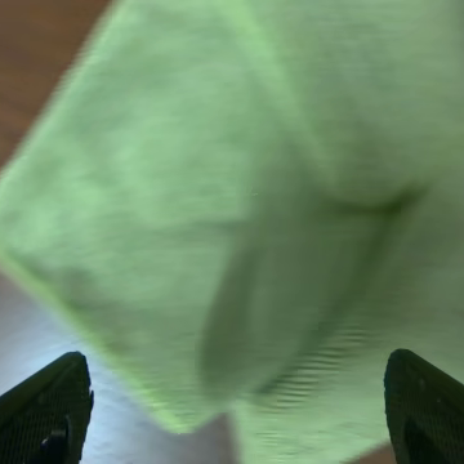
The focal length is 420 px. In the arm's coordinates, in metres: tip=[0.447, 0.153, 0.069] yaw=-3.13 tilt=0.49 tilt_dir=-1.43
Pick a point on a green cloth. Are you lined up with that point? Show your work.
Green cloth: at (320, 182)
Going straight down, the gripper lands at: (245, 327)
Gap right in the picture ~ 0.030 m
Gap up in the picture ~ 0.058 m
Picture right, in the arm's axes = (cos(yaw), sin(yaw)) = (cos(-3.13), sin(-3.13)) = (-1.000, -0.012)
Picture up, in the arm's axes = (-sin(yaw), cos(yaw)) = (0.012, -1.000)
Move = gap right * picture right + gap up * picture up = 0.030 * (-1.000, -0.012) + 0.058 * (0.012, -1.000) = (-0.029, -0.058) m
Goal = tip + move = (0.447, 0.153) + (-0.029, -0.058) = (0.418, 0.095) m
Length of the move = sqrt((-0.029)**2 + (-0.058)**2) = 0.065 m
Lined up (within 0.02 m)? 0.065 >= 0.02, so no
